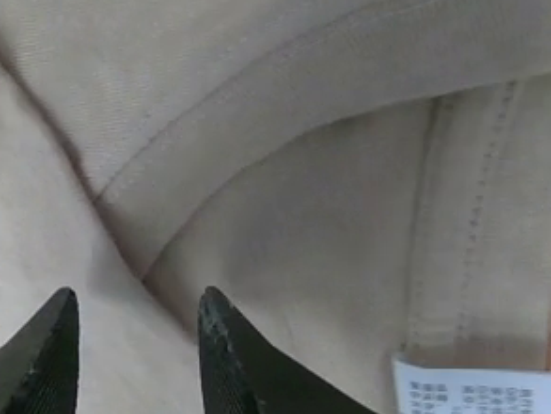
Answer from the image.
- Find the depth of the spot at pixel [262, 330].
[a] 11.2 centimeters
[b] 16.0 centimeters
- b
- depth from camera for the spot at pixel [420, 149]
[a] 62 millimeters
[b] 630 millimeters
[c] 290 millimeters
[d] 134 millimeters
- d
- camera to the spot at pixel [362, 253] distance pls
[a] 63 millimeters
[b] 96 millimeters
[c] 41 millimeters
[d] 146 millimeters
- d
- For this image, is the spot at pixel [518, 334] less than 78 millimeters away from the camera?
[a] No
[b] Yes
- a
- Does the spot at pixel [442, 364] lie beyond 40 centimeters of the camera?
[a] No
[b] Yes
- a
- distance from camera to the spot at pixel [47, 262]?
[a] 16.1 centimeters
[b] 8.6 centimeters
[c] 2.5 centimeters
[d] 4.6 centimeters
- a
